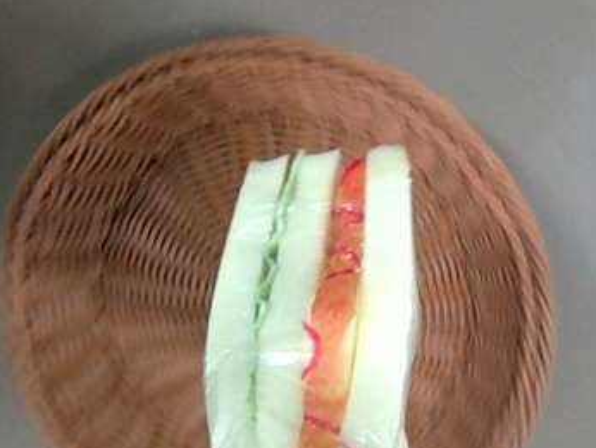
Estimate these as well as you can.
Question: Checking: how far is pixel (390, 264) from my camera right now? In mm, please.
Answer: Close to 151 mm.

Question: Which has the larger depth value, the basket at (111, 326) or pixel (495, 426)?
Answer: The basket at (111, 326) lies farther out.

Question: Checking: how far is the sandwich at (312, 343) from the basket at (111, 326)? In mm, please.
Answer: roughly 294 mm

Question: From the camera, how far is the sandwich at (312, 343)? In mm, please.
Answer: It's about 138 mm away.

